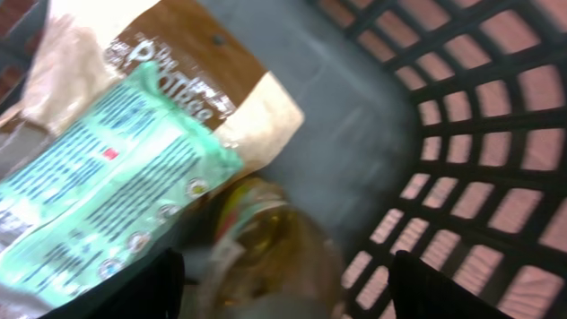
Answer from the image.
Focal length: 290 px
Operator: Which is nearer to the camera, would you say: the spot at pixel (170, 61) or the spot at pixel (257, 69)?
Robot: The spot at pixel (170, 61)
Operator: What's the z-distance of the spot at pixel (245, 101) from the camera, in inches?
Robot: 6.9 in
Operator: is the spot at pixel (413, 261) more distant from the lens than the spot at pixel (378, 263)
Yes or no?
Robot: No
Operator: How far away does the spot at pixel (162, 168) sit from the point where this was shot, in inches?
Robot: 5.8 in
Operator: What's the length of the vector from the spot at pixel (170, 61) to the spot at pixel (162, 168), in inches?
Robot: 2.2 in
